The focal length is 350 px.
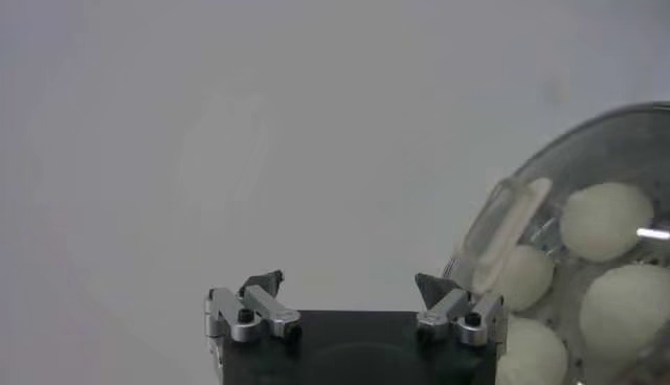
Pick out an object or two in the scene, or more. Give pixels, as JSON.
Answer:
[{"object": "glass lid", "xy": [586, 187]}]

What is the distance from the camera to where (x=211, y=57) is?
2.087 feet

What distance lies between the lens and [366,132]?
64.2 cm

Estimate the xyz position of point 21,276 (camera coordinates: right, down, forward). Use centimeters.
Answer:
(-58.6, 15.3, 63.4)

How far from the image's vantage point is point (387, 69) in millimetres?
638

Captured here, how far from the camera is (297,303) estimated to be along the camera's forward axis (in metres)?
0.639

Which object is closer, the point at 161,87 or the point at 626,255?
the point at 626,255

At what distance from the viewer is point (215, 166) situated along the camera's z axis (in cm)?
63.8

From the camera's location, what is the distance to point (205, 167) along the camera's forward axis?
0.638m

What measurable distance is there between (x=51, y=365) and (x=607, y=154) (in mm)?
922

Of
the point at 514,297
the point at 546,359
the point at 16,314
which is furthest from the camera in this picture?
the point at 16,314

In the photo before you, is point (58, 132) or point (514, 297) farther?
point (58, 132)

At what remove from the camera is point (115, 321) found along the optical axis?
0.638 metres

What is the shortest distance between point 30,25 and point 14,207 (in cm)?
33.7

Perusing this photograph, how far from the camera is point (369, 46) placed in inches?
25.14

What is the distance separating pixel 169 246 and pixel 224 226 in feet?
0.364

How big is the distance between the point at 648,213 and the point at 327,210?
0.451 m

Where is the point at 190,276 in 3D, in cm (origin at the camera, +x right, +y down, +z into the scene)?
(-27.4, 15.5, 64.3)
